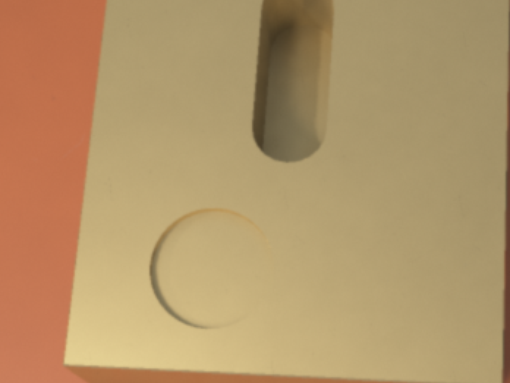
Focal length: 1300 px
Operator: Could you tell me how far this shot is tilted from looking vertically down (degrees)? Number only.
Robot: 17
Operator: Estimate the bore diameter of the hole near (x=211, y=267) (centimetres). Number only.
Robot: 4
